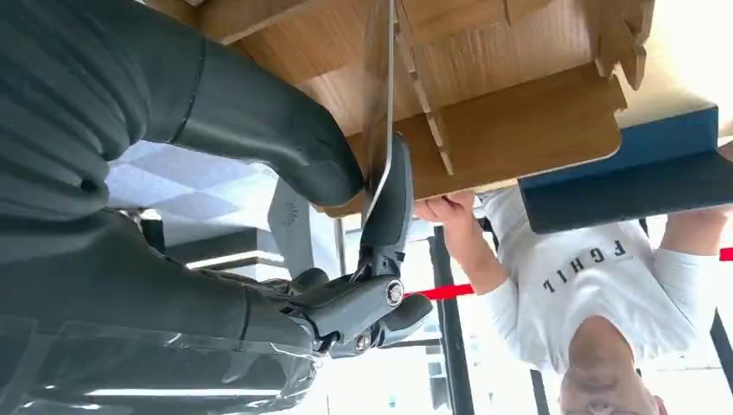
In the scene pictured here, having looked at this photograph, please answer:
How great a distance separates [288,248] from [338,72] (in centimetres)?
120.0

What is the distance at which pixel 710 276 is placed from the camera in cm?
72.3

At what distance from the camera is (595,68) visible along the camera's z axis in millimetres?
246

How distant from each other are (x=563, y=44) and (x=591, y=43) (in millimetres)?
20

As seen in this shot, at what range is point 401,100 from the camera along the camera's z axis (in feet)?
0.865

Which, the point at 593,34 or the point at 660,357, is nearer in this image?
the point at 593,34

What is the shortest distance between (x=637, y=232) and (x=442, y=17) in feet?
2.878

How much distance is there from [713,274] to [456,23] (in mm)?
848

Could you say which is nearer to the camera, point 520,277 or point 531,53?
point 531,53

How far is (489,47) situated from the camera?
224 mm

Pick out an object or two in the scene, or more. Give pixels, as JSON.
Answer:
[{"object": "thin card", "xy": [385, 103]}, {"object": "blue slab", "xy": [632, 172]}, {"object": "box", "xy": [519, 121]}]

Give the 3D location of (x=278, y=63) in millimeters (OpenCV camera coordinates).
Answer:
(-53, -89, 225)

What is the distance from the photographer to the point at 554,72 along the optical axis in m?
0.251

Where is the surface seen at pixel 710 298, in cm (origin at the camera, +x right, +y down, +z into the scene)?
(68.5, 17.7, 73.9)

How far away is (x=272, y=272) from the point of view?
3.158 metres

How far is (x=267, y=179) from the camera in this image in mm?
2438

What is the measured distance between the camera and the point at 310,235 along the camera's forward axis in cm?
134.7
